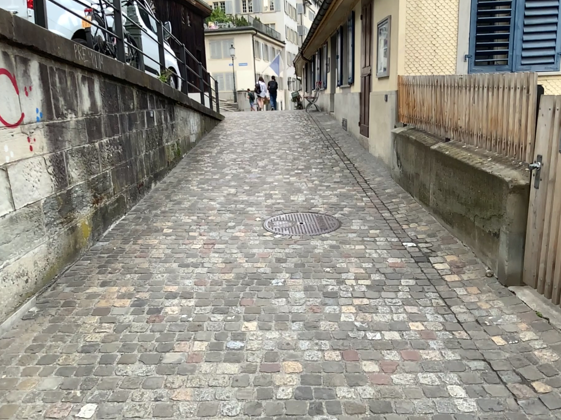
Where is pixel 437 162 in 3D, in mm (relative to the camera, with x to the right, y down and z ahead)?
(1394, -422, 4400)

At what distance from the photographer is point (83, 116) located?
4.00 m

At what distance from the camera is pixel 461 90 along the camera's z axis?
13.2 feet

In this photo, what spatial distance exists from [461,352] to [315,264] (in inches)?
53.2

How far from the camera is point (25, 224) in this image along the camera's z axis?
3.03 metres

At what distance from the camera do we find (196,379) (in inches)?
91.7

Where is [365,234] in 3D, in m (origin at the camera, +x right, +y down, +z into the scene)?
(0.74, 0.21, 4.29)

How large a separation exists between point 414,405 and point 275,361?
0.70 metres

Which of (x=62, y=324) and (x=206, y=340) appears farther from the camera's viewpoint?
(x=62, y=324)

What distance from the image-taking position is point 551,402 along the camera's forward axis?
84.5 inches

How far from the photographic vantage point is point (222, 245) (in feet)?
13.3

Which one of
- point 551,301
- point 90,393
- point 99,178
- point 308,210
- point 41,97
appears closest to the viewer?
point 90,393

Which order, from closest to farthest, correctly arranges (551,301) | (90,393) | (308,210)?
(90,393), (551,301), (308,210)

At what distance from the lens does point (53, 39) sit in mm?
3407

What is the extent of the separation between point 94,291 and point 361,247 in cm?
201

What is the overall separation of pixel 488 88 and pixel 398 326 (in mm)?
1874

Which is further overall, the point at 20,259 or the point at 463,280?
the point at 463,280

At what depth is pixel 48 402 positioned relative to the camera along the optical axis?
2186 millimetres

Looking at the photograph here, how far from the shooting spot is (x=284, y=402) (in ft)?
7.11

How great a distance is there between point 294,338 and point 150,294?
3.52ft

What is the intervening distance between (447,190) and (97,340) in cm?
300

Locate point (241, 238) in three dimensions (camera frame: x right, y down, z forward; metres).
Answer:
(-0.34, 0.24, 4.21)

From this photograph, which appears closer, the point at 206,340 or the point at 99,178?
the point at 206,340
